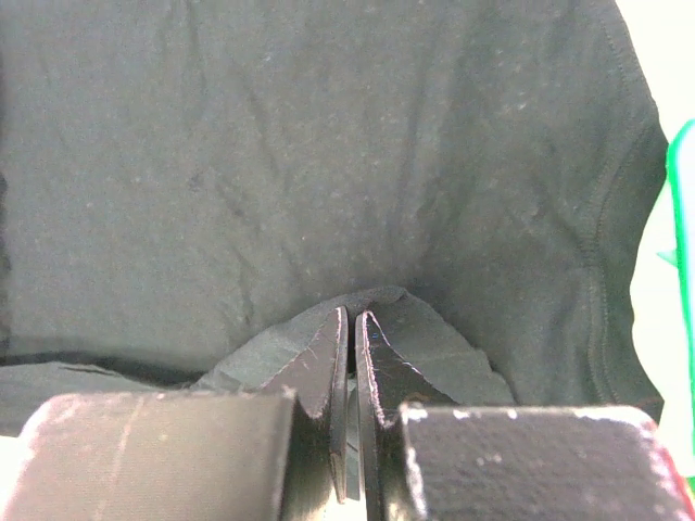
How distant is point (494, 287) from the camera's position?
244 millimetres

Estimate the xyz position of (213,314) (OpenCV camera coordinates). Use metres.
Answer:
(-0.106, 0.035, 0.315)

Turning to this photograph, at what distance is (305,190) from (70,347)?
27.8cm

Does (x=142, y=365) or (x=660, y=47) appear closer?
(x=660, y=47)

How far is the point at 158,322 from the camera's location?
335mm

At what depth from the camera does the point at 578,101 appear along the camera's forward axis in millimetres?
208

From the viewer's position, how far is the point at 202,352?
1.075ft

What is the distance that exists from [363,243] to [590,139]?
133mm

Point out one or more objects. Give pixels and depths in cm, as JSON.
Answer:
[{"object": "cloth", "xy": [326, 140], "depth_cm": 25.4}]

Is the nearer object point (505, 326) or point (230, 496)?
point (230, 496)

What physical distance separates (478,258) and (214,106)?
0.190 m

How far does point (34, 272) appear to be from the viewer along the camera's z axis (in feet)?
1.208

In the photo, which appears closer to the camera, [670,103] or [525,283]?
[670,103]

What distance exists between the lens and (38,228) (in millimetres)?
353

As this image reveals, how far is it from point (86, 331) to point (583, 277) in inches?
15.11

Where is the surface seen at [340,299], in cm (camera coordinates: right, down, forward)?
(-1.0, 2.0, 27.3)

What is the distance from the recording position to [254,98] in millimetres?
262

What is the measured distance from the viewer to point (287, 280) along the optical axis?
11.31 inches
